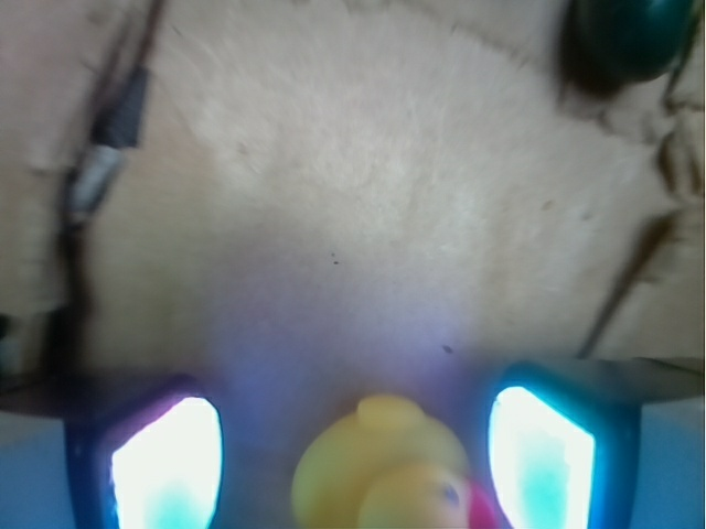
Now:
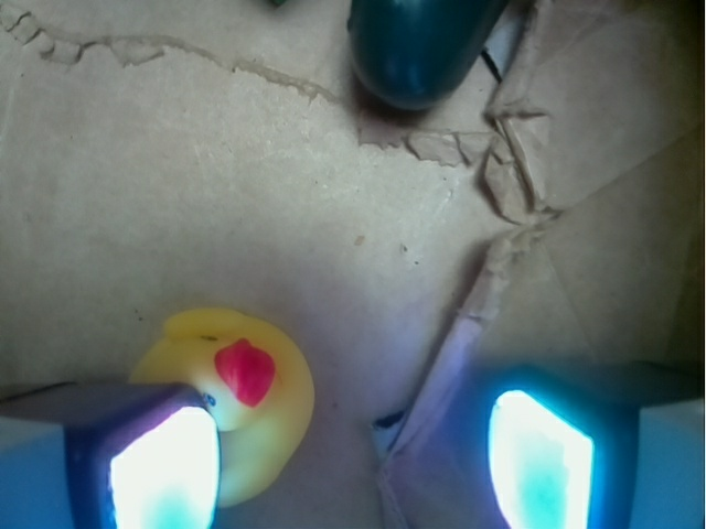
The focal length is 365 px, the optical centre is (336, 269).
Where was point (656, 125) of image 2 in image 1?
out of view
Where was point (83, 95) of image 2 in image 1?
[307, 34]
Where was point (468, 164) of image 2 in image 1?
[651, 143]
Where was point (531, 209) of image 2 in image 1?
[696, 192]
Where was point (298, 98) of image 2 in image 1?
[510, 62]
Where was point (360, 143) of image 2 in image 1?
[560, 112]
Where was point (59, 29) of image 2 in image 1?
out of view
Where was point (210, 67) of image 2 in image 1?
[430, 23]
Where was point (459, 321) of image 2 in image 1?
[636, 288]
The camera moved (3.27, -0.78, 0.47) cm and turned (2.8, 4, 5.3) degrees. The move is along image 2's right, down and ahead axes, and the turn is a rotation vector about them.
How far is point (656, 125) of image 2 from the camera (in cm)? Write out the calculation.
Same point in image 1: out of view, so can't triangulate
Estimated depth ~ 7.1 cm
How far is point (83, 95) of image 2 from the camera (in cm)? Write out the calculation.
Same point in image 1: (307, 34)
Lens distortion: too large to triangulate
Estimated depth ~ 6.3 cm
